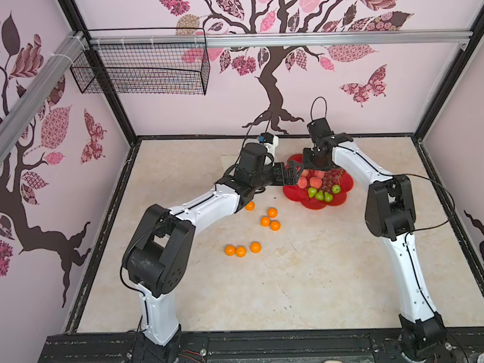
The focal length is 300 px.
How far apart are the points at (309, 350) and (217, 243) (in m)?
0.389
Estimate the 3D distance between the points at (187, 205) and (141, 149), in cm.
73.8
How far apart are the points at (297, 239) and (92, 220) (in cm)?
66.5
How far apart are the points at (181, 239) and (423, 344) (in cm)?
57.3
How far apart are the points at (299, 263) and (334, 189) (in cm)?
28.2
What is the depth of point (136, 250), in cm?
51.2
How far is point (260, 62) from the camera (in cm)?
103.1
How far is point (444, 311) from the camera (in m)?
0.821
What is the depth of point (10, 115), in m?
0.659
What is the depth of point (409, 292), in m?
0.662
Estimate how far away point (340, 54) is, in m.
1.015
